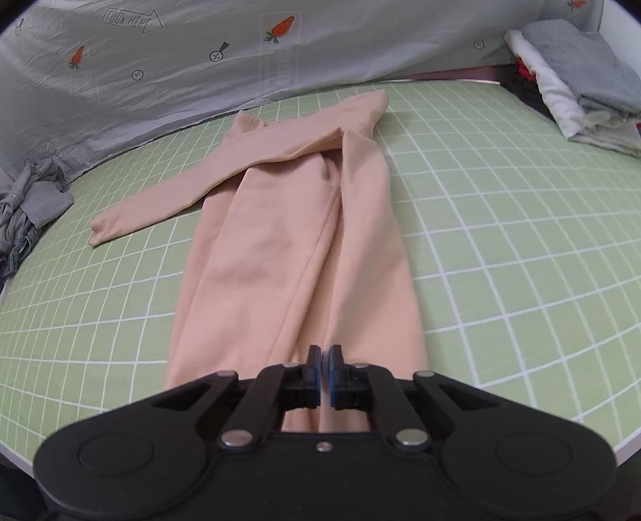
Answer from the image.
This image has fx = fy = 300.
The distance between the lens and the surface at <439, 155> is 12.9 in.
The 3D distance between the green grid counter near <521, 249> and the surface at <365, 64> comes to 19.3 in.
The distance of the surface at <439, 155> from the surface at <399, 233> is about 6.3 in.
As the crow flies, the surface at <176, 239> to the surface at <476, 42> is 27.8 in.
In camera coordinates, the green grid counter near <521, 249> has a depth of 9.0 in.
The camera sees the surface at <470, 377> at a depth of 6.9 in.
